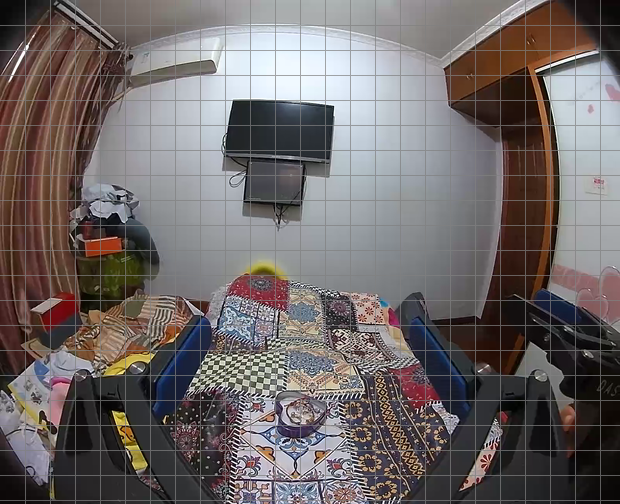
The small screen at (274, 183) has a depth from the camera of 1.5m.
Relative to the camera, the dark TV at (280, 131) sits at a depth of 1.5m.
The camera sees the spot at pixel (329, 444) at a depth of 0.3m.
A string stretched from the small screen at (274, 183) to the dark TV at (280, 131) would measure 0.4m.
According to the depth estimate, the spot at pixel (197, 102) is 1.4m from the camera.
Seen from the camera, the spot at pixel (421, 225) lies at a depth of 1.8m.
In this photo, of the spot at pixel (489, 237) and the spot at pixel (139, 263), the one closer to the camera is the spot at pixel (139, 263).
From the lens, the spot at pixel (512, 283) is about 1.5m away.
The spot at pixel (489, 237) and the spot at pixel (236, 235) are 2.3m apart.
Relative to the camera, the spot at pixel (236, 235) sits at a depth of 1.7m.
